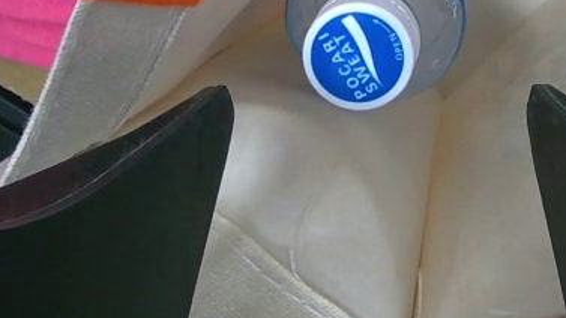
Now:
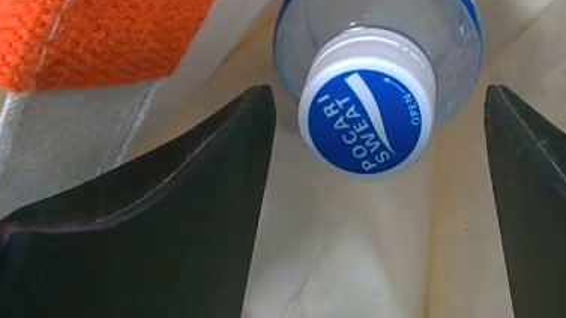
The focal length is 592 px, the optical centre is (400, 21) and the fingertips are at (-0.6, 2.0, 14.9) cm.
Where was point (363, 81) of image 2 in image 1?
[356, 22]
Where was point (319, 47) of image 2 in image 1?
[322, 2]
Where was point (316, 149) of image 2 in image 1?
[316, 79]
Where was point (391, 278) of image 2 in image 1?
[381, 211]
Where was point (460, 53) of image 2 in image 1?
[443, 15]
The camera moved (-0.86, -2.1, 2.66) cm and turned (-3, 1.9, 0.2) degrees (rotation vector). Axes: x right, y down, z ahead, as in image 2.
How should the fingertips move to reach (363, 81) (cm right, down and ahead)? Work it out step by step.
Same point in image 1: (356, 22)
Lens distortion: small
Without the rotation = (356, 22) rotated by (3, -1.9, -0.2) degrees = (336, -9)
Shift in y = -9 - 81 = -90 px
Pixels from centre = -9 - 21 = -30 px
Depth = (focal length * move down - pixels from centre * move ahead) / shift = (592 * (-2.1) - (-30) * 2.66) / (-90) = (-1243.2 - (-79.8)) / (-90) = -1163.4 / (-90) = 12.9 cm
Right of the camera = (x - centre x) * depth / focal length = (363 - 400) * 12.9 / 592 = -0.8 cm
Down from the camera = (y - centre y) * depth / focal length = (81 - 21) * 12.9 / 592 = 1.3 cm
From the fingertips = (right, down, depth) - fingertips = (-0.8, 1.3, 12.9) - (-0.6, 2.0, 14.9) = (-0.2, -0.7, -2.0) cm
Is that point where the fingertips would close? no
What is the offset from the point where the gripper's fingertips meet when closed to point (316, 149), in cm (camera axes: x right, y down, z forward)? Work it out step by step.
Same point in image 1: (316, 79)
Lens distortion: small
Without the rotation = (316, 79) rotated by (3, -1.9, -0.2) degrees = (296, 48)
Shift in y = 48 - 149 = -101 px
Pixels from centre = 48 - 21 = 27 px
Depth = (focal length * move down - pixels from centre * move ahead) / shift = (592 * (-2.1) - 27 * 2.66) / (-101) = (-1243.2 - 71.82) / (-101) = -1315.02 / (-101) = 13.0 cm
Right of the camera = (x - centre x) * depth / focal length = (316 - 400) * 13.0 / 592 = -1.8 cm
Down from the camera = (y - centre y) * depth / focal length = (149 - 21) * 13.0 / 592 = 2.8 cm
From the fingertips = (right, down, depth) - fingertips = (-1.8, 2.8, 13.0) - (-0.6, 2.0, 14.9) = (-1.2, 0.8, -1.9) cm
Is that point where the fingertips would close? yes
